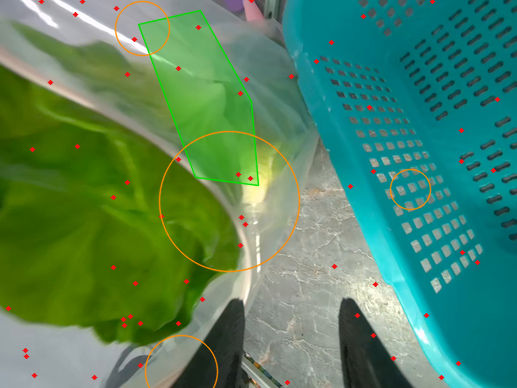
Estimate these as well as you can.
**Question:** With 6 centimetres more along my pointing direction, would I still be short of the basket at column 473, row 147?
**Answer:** yep

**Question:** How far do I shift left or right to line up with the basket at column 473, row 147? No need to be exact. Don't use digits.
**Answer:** fourteen centimetres to the right

